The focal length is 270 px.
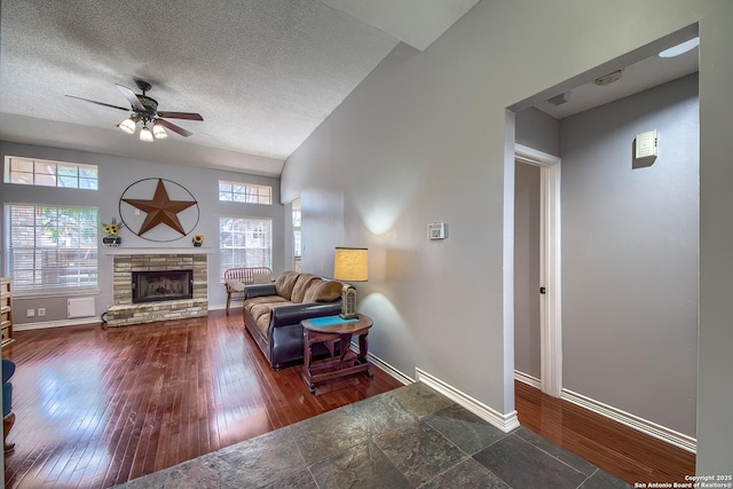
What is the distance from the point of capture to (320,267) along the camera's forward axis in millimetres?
4344

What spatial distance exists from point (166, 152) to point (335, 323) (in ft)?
16.3

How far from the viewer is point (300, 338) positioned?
3.04 m

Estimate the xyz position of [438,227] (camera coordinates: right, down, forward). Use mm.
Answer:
(579, -139, 2203)

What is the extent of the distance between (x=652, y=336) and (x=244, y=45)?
13.8 feet

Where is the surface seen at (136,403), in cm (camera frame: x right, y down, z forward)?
(-198, 137, 235)

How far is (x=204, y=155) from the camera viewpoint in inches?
214

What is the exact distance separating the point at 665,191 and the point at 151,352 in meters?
5.49

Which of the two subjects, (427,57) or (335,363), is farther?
(335,363)

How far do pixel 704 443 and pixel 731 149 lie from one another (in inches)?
44.8

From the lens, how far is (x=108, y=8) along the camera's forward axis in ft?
7.08

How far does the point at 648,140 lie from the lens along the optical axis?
2020mm

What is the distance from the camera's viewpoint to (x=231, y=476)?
4.59 feet

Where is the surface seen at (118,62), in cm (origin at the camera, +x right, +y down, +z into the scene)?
(-254, -186, 279)

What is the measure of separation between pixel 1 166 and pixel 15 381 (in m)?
3.83

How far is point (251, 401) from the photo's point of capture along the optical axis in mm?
2383

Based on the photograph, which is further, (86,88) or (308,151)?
(308,151)

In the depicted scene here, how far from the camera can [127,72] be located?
116 inches

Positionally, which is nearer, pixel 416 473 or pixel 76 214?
pixel 416 473

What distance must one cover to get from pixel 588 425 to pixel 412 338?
144 centimetres

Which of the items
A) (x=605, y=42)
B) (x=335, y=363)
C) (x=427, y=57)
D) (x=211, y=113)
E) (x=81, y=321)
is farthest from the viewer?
(x=81, y=321)

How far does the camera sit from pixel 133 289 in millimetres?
5105

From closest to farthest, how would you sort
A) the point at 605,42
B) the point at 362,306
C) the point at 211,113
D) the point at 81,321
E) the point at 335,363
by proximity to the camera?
the point at 605,42, the point at 335,363, the point at 362,306, the point at 211,113, the point at 81,321
